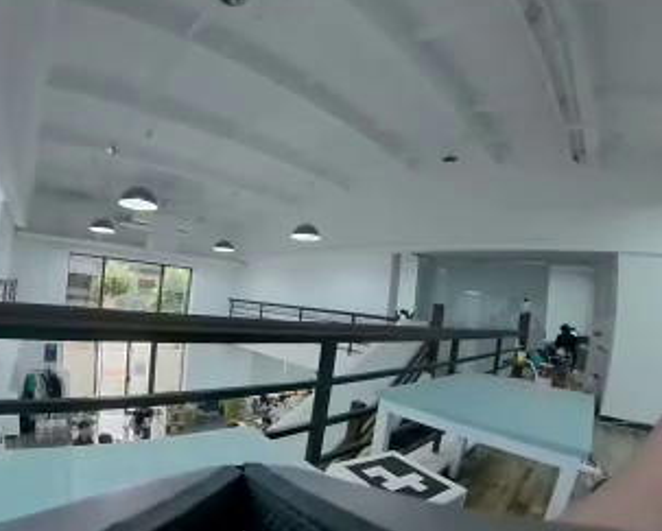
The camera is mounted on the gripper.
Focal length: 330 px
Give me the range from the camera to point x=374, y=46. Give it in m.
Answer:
3.184 metres
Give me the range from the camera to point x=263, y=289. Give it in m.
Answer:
6.477 metres
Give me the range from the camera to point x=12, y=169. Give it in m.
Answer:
2.205 metres
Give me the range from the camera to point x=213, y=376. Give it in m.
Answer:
6.407 metres
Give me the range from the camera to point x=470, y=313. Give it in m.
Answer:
5.754 metres
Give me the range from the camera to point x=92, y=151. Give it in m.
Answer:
4.224 metres
